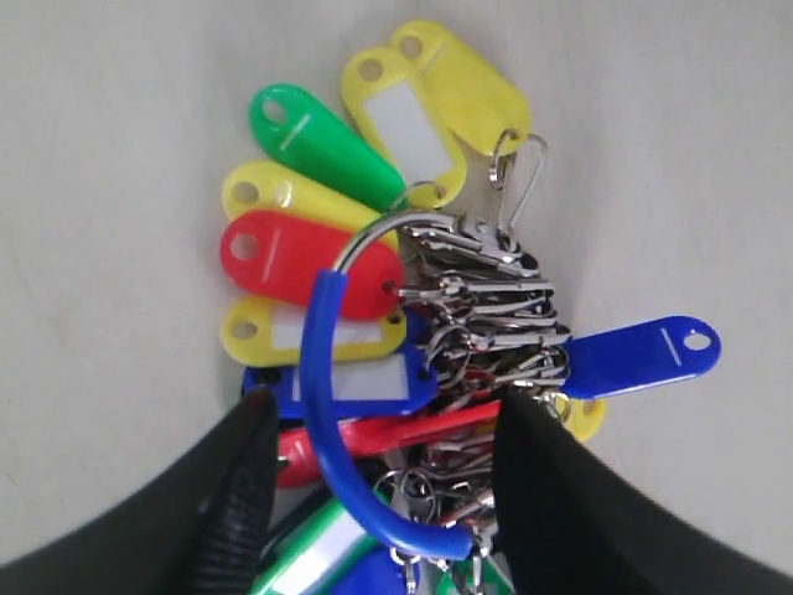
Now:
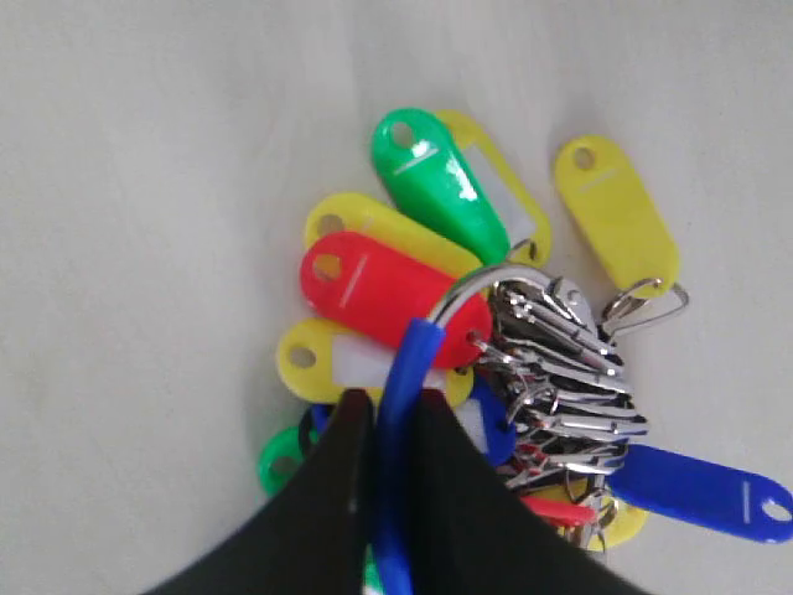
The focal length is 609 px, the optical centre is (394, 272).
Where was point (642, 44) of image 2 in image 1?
[600, 28]
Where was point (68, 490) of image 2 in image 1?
[86, 425]
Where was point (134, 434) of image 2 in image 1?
[143, 377]
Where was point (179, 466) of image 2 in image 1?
[182, 406]
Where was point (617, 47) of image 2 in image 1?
[577, 32]
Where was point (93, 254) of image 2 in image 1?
[104, 218]
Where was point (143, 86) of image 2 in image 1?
[145, 68]
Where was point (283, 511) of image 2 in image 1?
on the gripper
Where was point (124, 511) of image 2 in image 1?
[135, 444]
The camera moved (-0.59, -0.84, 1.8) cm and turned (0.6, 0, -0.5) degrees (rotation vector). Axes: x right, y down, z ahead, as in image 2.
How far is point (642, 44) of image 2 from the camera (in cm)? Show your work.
Same point in image 1: (600, 28)
Lens distortion: small
Without the rotation = (600, 28) rotated by (-0.6, 0, 0.5) degrees = (601, 37)
Disparity in x = 601 - 642 = -41 px
Pixels from centre = 601 - 394 = 207 px
Depth = (focal length × move right - pixels from centre × move ahead) / disparity = (609 × (-0.59) - 207 × 1.8) / (-41) = (-359.31 - 372.6) / (-41) = -731.91 / (-41) = 17.9 cm
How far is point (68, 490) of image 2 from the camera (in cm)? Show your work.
Same point in image 1: (86, 425)
Lens distortion: small
Without the rotation = (86, 425) rotated by (-0.6, 0, 0.5) degrees = (84, 429)
Disparity in y = 429 - 490 = -61 px
Pixels from centre = 429 - 272 = 157 px
Depth = (focal length × move down - pixels from centre × move ahead) / disparity = (609 × (-0.84) - 157 × 1.8) / (-61) = (-511.56 - 282.6) / (-61) = -794.16 / (-61) = 13.0 cm
